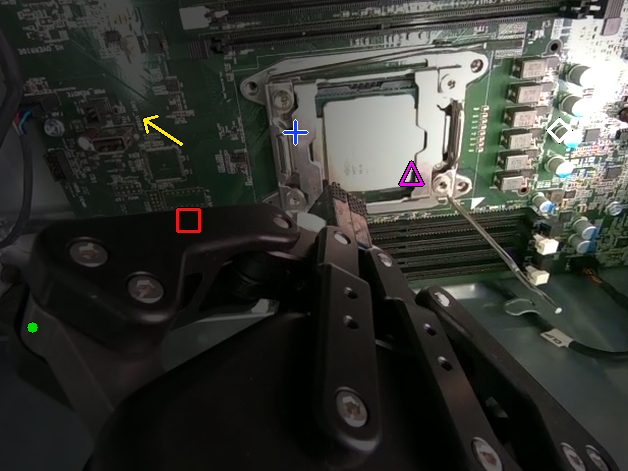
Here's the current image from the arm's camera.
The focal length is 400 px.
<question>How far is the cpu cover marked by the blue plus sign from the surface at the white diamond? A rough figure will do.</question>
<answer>I'd say 119 mm.</answer>
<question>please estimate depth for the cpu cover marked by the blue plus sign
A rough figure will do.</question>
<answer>That's 170 mm.</answer>
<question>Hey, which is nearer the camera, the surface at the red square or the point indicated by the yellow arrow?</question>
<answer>Should be the surface at the red square.</answer>
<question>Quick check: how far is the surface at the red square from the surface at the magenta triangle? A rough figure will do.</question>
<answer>It comes to 120 mm.</answer>
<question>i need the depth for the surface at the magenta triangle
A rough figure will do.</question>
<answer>That's 185 mm.</answer>
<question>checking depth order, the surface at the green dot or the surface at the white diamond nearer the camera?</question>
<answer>That's the surface at the green dot.</answer>
